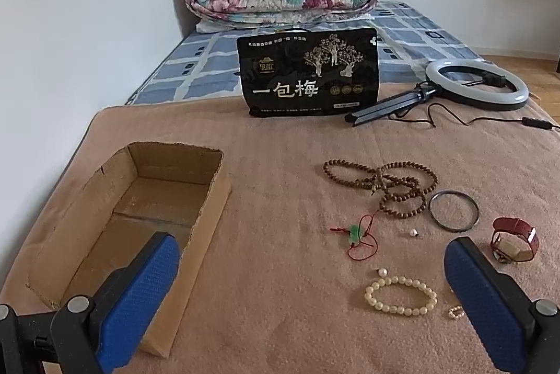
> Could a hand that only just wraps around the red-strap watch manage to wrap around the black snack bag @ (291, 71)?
No
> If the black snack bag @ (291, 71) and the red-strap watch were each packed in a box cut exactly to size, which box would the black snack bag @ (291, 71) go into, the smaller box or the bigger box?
The bigger box
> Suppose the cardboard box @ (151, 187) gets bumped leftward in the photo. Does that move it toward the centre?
No
